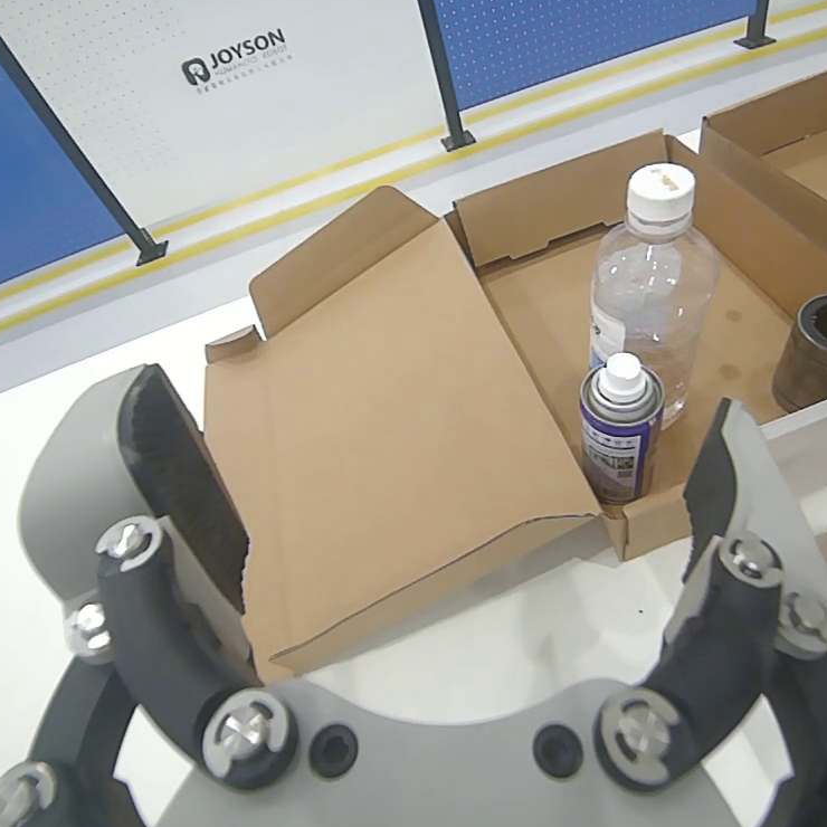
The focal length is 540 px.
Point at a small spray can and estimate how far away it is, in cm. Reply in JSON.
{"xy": [621, 428], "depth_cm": 28.2}
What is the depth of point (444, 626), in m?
0.32
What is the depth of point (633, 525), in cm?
28.4
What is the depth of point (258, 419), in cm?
45.3
